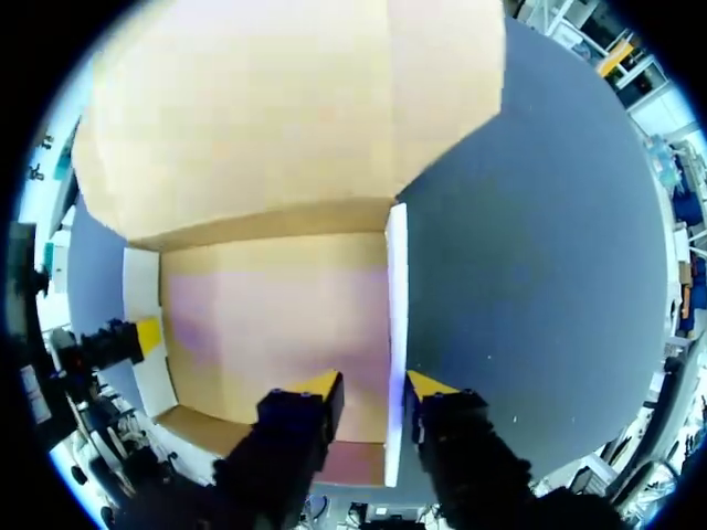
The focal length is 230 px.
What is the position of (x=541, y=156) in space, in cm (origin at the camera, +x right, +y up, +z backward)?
(14.0, 10.3, -12.8)

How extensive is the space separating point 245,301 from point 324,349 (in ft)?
0.18

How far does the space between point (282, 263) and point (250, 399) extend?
9.2 centimetres

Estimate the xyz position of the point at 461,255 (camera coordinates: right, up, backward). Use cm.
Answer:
(5.5, 1.7, -13.0)

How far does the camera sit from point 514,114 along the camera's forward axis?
0.421 ft

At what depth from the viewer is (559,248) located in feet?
0.42

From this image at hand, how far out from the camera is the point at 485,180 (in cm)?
13.0

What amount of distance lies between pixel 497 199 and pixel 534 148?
0.236ft

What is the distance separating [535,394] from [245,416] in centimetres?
21.1

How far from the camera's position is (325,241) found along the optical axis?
4.81 inches

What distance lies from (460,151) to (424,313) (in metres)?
0.11

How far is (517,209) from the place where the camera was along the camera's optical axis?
129 millimetres

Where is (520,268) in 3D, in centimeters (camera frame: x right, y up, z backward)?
(9.9, 1.0, -12.9)

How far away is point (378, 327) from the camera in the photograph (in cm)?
12.6

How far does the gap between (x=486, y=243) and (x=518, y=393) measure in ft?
0.36

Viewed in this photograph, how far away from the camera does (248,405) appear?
124 millimetres

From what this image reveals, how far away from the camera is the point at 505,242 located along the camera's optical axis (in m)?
0.13

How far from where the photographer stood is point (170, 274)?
13.7 cm
